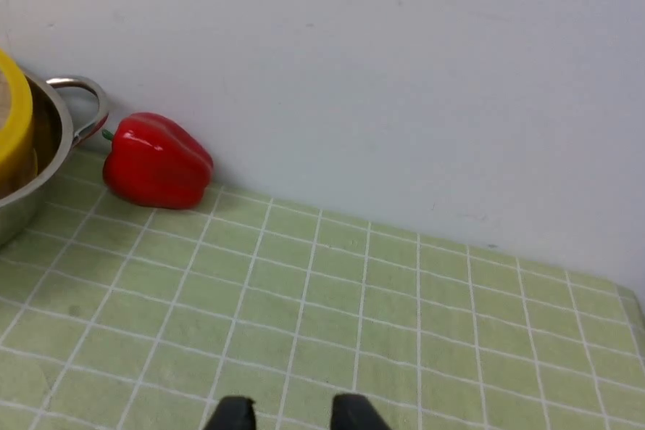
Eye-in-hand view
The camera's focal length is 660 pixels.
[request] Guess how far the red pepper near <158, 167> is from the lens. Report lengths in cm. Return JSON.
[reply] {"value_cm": 55.1}
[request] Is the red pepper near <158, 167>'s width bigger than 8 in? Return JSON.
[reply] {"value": false}
